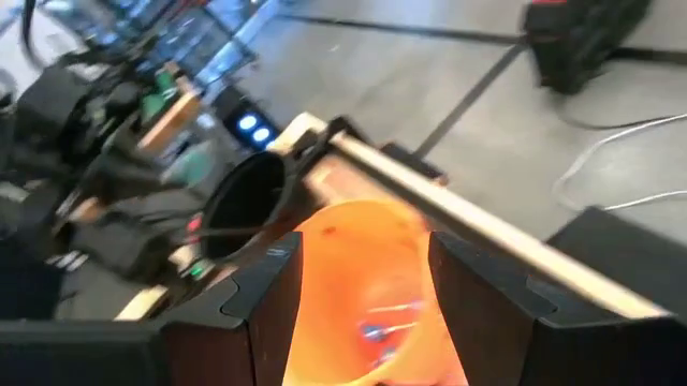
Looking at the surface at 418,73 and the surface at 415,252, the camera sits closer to the surface at 415,252.
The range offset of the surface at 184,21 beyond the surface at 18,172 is 3.209 m.
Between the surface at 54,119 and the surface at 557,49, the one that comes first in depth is the surface at 54,119.
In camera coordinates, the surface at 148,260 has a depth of 0.573 m.
